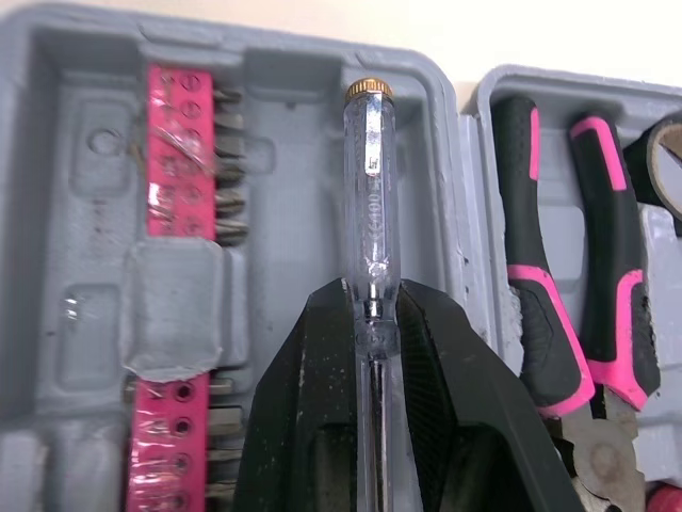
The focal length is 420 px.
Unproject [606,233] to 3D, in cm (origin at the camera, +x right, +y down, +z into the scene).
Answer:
(8.8, -0.8, 13.6)

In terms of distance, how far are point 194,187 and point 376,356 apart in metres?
0.062

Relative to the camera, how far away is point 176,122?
0.108 m

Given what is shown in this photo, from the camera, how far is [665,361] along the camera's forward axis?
132 millimetres

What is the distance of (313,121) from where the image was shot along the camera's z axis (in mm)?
123

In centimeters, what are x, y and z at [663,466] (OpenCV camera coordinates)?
(10.0, 6.5, 12.7)

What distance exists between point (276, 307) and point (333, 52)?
0.074m

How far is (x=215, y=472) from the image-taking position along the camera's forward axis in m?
0.098

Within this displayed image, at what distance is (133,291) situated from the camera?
9.5cm

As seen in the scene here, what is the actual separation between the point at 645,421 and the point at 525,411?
0.101m

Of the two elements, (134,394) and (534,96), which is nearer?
(134,394)

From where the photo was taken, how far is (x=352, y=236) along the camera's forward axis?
0.333 feet

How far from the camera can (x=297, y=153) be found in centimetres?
12.0

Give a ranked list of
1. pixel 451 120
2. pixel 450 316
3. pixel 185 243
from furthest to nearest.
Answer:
pixel 451 120 > pixel 185 243 > pixel 450 316

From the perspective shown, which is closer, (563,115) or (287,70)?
(287,70)

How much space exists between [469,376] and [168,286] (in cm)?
7.2

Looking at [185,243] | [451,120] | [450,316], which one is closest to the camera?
[450,316]

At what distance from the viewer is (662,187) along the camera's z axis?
14.7cm

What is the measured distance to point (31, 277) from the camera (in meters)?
0.097

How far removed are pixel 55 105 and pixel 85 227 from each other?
3.4 cm

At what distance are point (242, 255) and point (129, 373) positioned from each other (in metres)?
0.038

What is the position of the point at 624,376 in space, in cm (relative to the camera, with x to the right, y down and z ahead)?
(8.3, 3.5, 12.1)

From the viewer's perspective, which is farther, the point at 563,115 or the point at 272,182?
the point at 563,115
